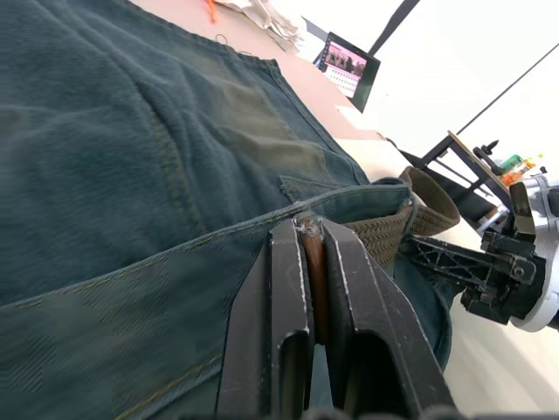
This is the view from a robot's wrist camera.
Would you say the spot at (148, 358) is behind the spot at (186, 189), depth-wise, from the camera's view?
no
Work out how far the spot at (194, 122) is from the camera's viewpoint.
Its depth is about 0.217 m.
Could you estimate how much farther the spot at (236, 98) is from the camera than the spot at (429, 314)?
by 0.057 m
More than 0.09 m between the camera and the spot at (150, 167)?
yes
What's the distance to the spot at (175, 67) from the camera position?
Maybe 0.262 m.
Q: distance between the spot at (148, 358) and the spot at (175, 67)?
0.222 m or so.
